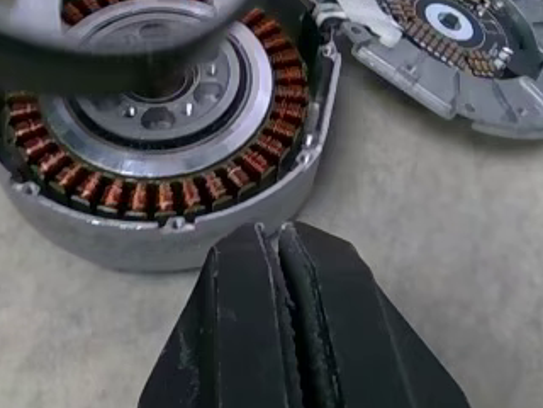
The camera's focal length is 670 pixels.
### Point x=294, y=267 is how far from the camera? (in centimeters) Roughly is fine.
approximately 8 cm

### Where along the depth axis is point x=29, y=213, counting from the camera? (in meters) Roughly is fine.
approximately 0.14 m

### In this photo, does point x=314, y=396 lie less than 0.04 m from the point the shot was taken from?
nope

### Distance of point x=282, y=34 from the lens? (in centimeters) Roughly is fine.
approximately 17 cm

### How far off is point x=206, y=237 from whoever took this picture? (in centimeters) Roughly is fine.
approximately 14 cm

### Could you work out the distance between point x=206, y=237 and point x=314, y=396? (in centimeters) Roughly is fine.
approximately 8 cm

